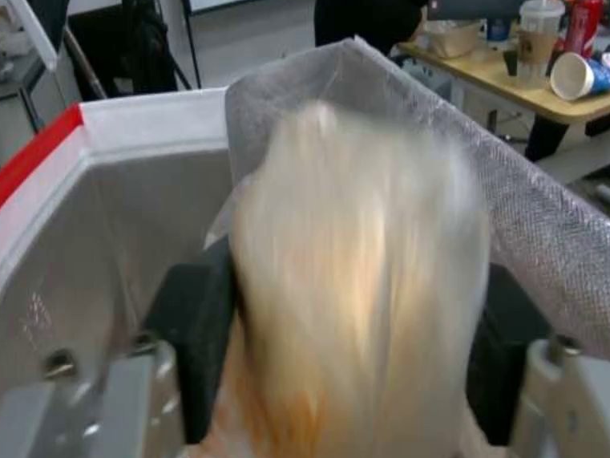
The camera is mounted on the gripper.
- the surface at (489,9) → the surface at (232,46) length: 1.73 metres
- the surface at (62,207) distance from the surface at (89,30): 2.38 metres
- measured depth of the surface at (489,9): 1.11 metres
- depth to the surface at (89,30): 2.17 metres
